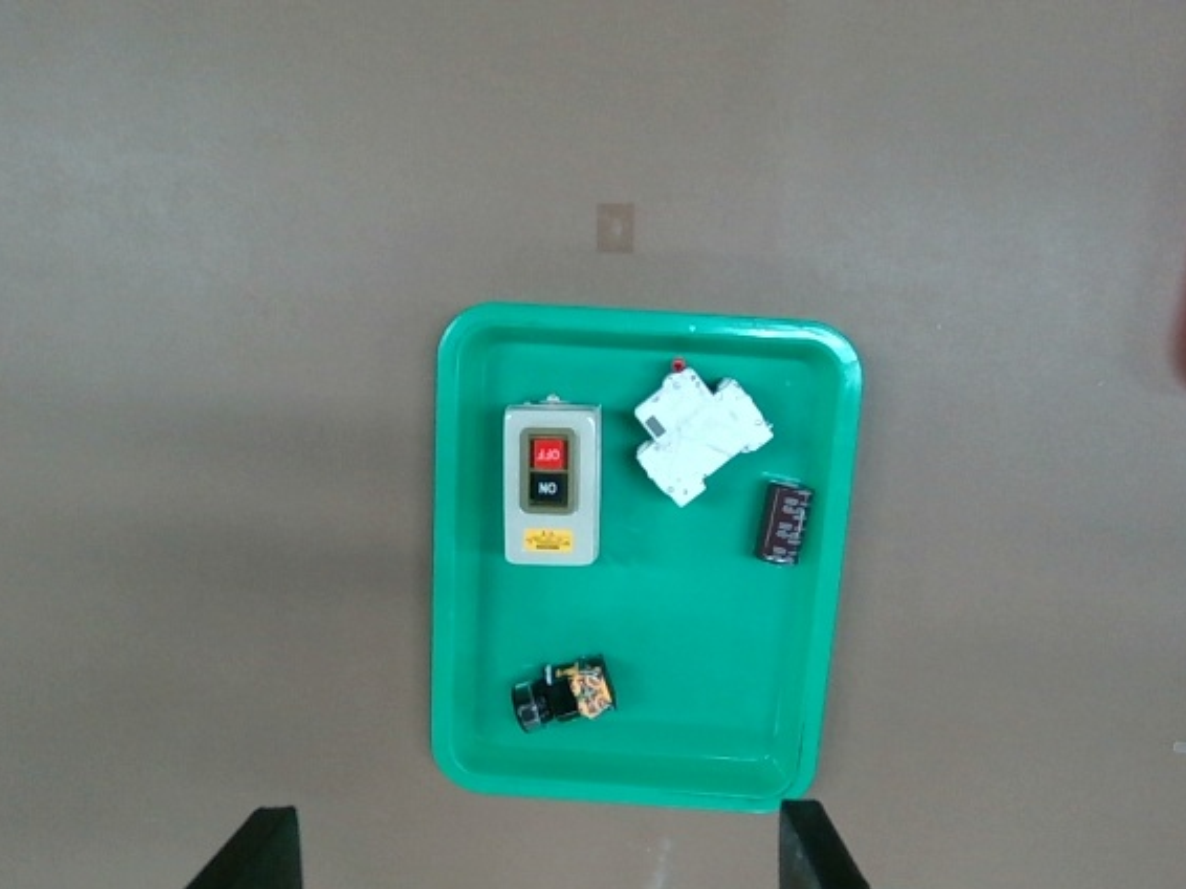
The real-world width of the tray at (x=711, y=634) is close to 25.7 cm.
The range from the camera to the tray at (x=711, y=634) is 55.2 cm.
